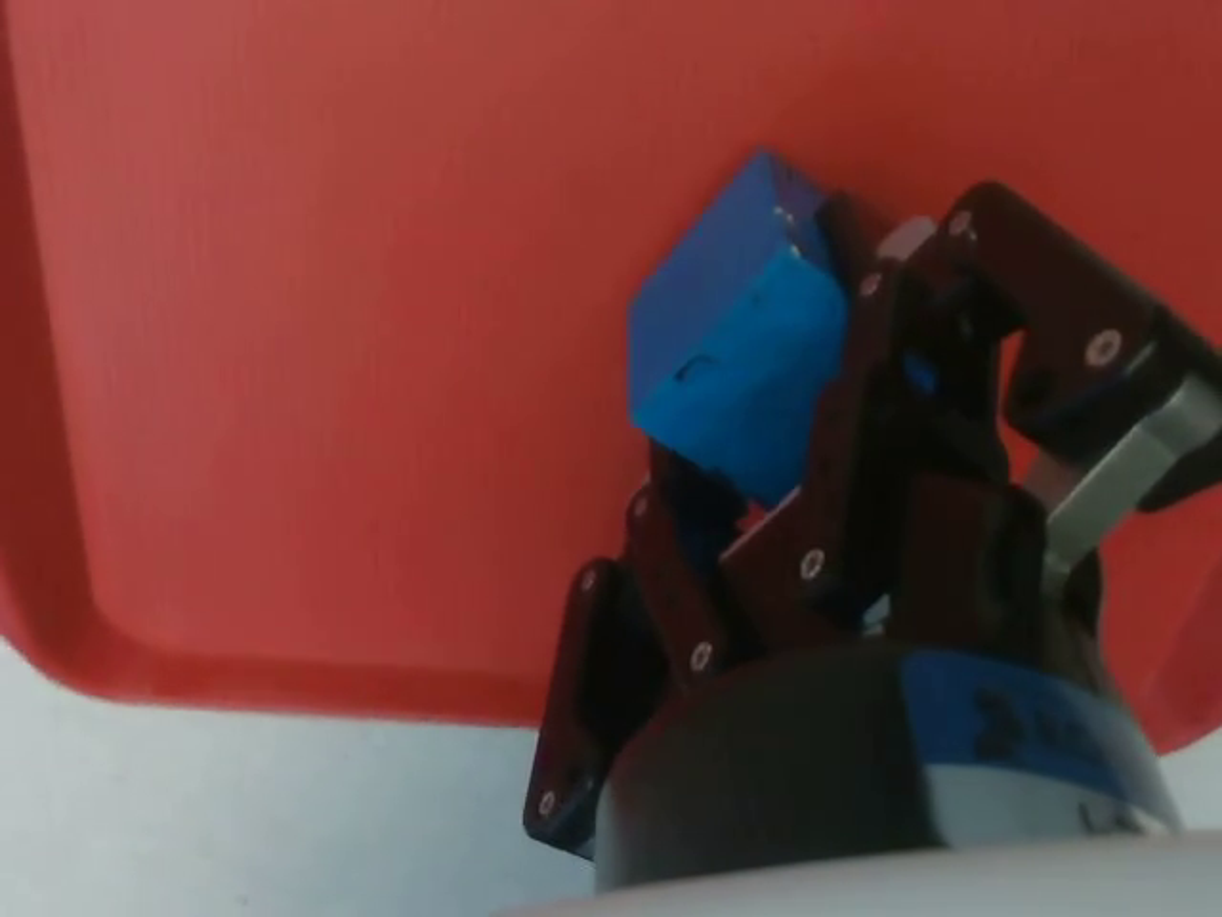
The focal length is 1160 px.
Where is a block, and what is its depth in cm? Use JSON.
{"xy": [736, 354], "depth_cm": 22.7}
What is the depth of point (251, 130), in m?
0.257
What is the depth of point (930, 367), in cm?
19.2
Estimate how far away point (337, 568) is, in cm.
33.0
